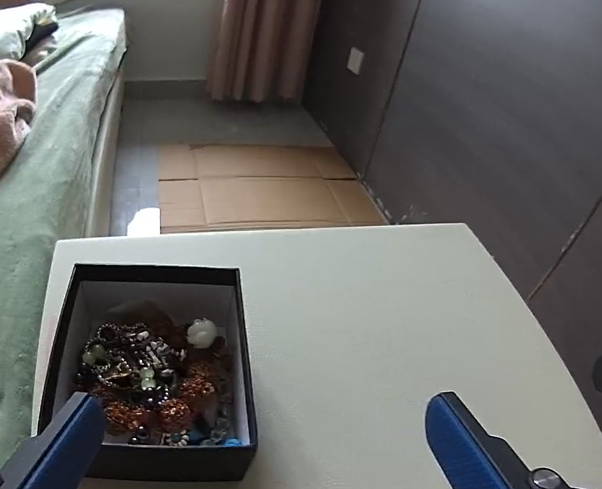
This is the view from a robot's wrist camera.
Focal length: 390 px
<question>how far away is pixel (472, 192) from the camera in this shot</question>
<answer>The camera is 86.1cm from pixel (472, 192).</answer>
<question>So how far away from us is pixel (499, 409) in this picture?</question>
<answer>The depth is 26.0cm.</answer>
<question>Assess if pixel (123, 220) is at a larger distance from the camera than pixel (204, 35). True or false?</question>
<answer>false</answer>
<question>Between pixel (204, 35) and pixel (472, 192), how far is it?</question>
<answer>Just about 125.9cm.</answer>
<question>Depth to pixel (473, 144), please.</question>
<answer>Depth: 84.2cm.</answer>
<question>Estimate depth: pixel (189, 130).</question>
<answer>That's 141.4cm.</answer>
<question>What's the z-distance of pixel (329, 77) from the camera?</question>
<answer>Close to 151.4cm.</answer>
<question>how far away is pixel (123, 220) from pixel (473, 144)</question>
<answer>Just about 90.1cm.</answer>
